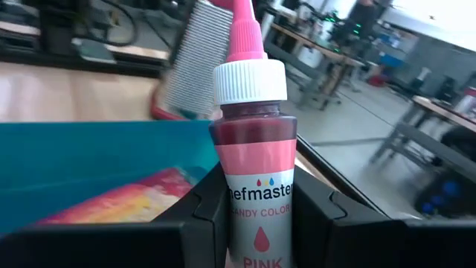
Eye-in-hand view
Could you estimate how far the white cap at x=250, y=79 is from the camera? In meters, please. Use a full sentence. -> The depth of the white cap at x=250, y=79 is 0.078 m.
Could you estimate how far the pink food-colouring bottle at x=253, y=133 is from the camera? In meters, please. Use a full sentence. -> The depth of the pink food-colouring bottle at x=253, y=133 is 0.076 m.
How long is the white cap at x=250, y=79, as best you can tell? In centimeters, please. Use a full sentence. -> The longest visible dimension of the white cap at x=250, y=79 is 2.5 cm.
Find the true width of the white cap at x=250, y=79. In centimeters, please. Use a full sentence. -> The width of the white cap at x=250, y=79 is 1.3 cm.
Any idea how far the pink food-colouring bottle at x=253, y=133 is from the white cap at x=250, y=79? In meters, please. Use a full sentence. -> From the pink food-colouring bottle at x=253, y=133 to the white cap at x=250, y=79 it is 0.018 m.
